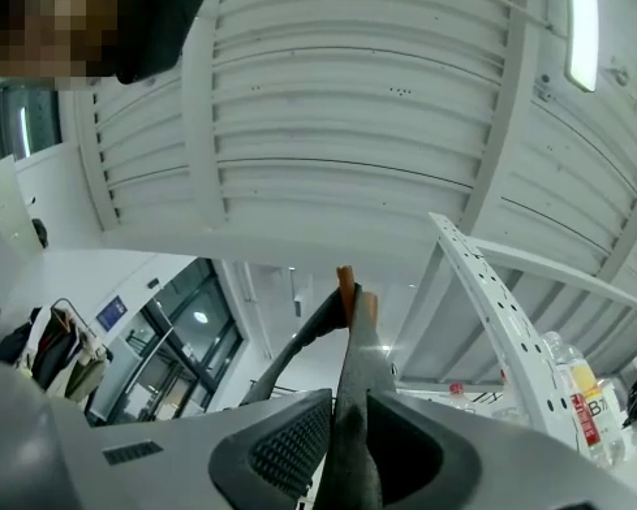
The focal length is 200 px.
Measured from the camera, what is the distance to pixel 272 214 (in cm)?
155.9

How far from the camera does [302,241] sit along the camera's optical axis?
131.8cm

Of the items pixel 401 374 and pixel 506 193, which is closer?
pixel 401 374

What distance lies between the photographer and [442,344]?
47.8 cm

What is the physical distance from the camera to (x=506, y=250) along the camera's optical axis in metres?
0.301

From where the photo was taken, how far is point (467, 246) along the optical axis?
29.0 centimetres

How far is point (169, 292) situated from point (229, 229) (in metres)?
2.954

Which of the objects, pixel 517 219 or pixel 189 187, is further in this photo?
pixel 189 187

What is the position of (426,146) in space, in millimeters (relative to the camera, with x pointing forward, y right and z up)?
(1085, 650, 714)

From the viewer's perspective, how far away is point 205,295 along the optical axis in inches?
166.39

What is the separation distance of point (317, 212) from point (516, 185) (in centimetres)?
147.7

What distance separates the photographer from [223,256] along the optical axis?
154.0cm

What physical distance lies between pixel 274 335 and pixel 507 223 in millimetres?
5780

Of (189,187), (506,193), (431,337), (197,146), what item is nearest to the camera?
(431,337)

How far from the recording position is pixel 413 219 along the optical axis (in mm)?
1322

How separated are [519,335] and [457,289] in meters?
0.288

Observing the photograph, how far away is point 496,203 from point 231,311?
5704mm

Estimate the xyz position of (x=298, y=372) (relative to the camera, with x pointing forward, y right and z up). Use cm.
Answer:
(475.4, -60.7, -315.1)

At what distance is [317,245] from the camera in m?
1.307

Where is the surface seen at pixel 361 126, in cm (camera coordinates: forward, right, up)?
(113.9, 24.3, 81.0)

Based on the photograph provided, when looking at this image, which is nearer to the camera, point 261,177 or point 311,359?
point 261,177

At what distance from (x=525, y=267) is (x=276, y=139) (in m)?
1.475

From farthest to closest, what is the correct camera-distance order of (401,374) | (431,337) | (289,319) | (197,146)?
(289,319), (197,146), (401,374), (431,337)
